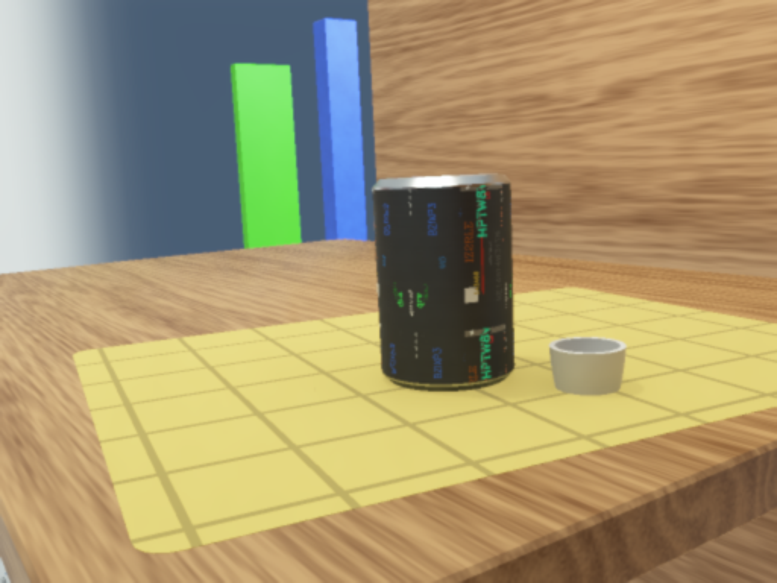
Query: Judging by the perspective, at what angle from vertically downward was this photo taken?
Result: 81°
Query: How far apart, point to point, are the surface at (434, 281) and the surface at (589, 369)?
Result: 8.7 cm
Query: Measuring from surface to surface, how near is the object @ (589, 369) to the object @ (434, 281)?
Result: 2.1 cm
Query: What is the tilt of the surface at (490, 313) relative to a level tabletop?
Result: 90°
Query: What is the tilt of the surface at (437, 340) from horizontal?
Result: 90°
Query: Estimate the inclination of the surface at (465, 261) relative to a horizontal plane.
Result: 90°
